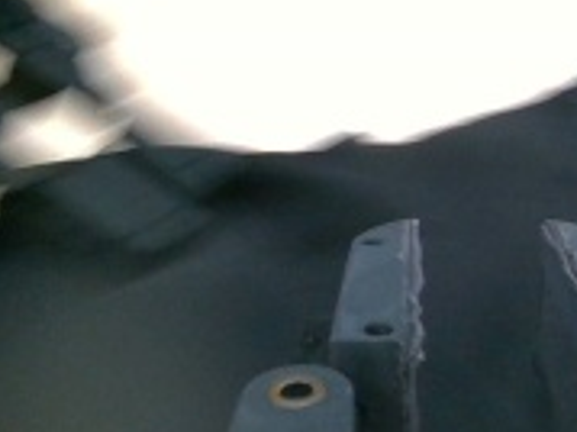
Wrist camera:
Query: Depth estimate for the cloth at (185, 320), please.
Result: 27.8 centimetres.
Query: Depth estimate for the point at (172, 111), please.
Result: 39.7 centimetres.
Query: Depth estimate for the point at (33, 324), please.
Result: 29.3 centimetres.
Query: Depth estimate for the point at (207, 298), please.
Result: 28.4 centimetres.
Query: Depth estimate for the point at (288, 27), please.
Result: 44.7 centimetres.
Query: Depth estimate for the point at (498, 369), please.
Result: 23.1 centimetres.
